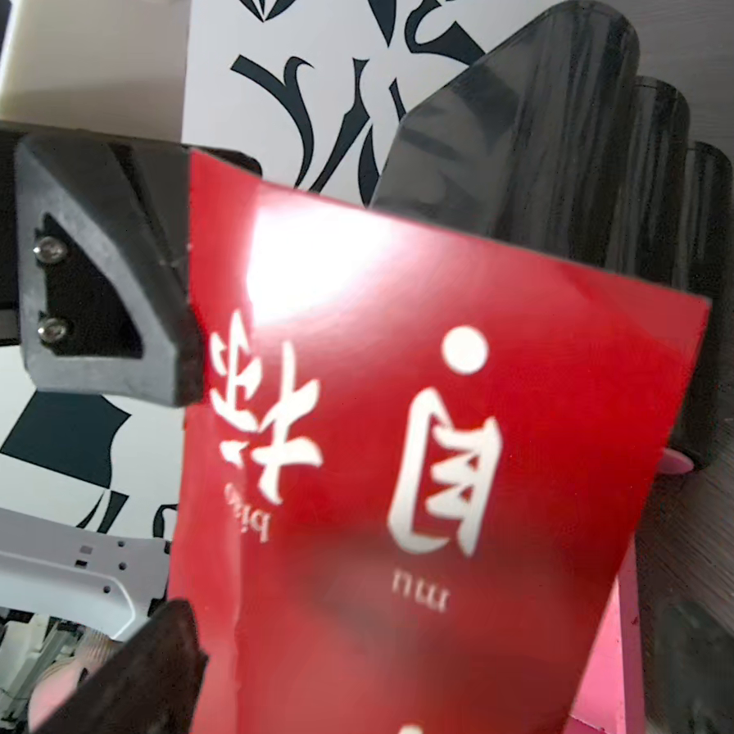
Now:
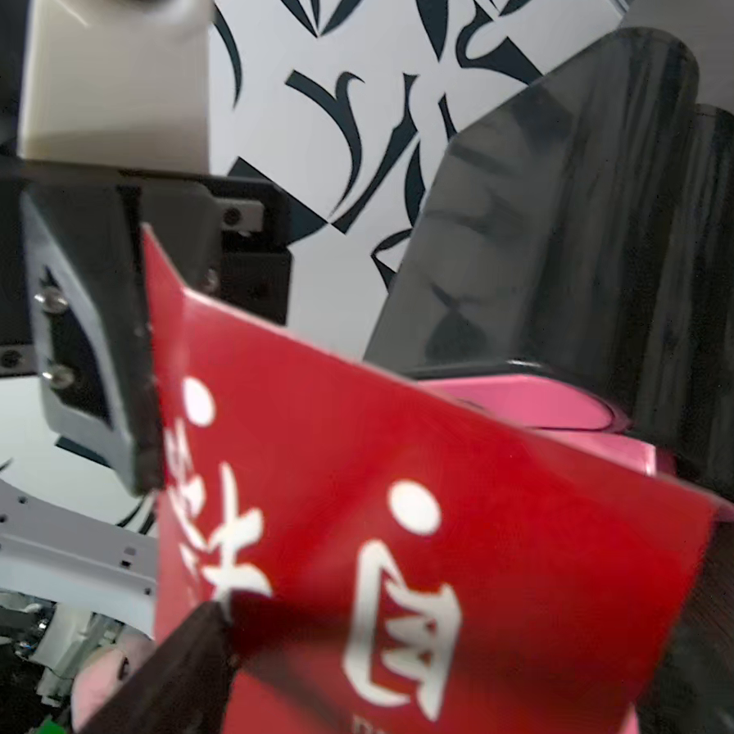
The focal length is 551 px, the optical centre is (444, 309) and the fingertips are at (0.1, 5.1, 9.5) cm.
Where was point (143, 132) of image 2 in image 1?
[127, 93]
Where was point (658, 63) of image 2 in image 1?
[600, 35]
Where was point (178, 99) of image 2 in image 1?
[163, 61]
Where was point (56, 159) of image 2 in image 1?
[32, 121]
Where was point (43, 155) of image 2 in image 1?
[19, 116]
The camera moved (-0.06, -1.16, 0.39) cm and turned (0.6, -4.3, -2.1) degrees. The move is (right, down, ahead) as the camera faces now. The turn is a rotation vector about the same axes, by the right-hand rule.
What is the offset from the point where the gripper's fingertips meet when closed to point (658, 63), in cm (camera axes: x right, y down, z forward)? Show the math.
Same point in image 1: (600, 35)
Lens distortion: small, but non-square pixels can throw off triangulation
Depth ≈ 27.3 cm
Right of the camera ≈ 10.6 cm
Down from the camera ≈ -11.4 cm
Offset = (right, down, depth) - fingertips = (10.6, -11.4, 27.3) - (0.1, 5.1, 9.5) = (10.5, -16.5, 17.8) cm
Between the fingers? no
